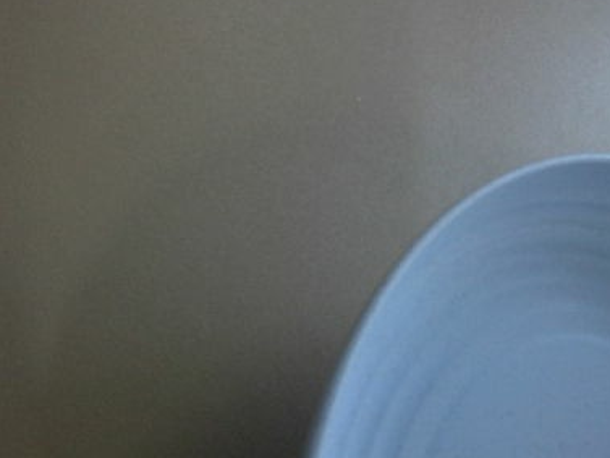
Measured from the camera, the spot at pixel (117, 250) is 8.3 inches away.
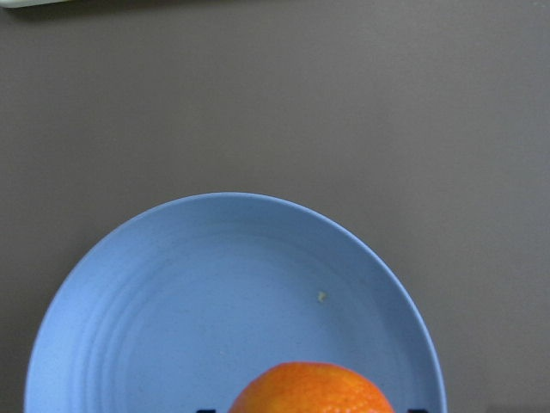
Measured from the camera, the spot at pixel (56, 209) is 10.6 inches away.
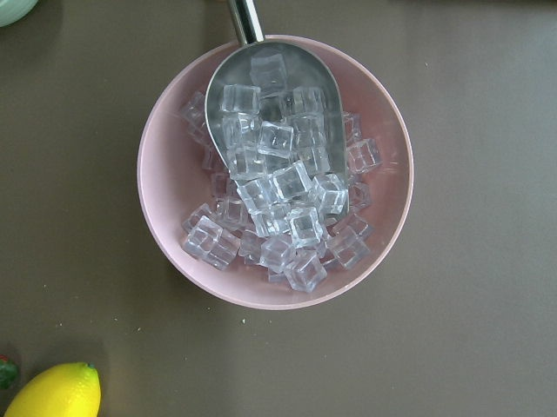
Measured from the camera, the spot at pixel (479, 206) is 15.4 inches away.
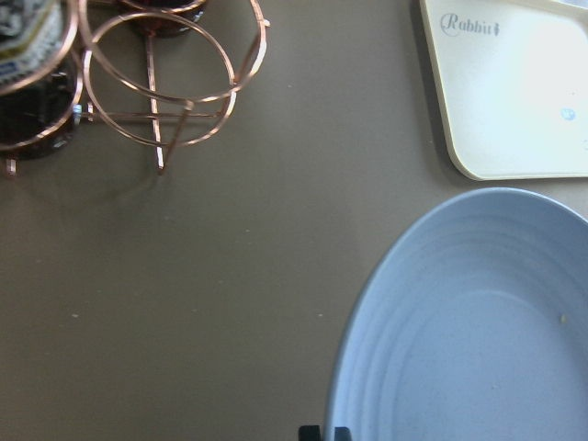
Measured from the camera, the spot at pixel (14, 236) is 10.2 inches away.
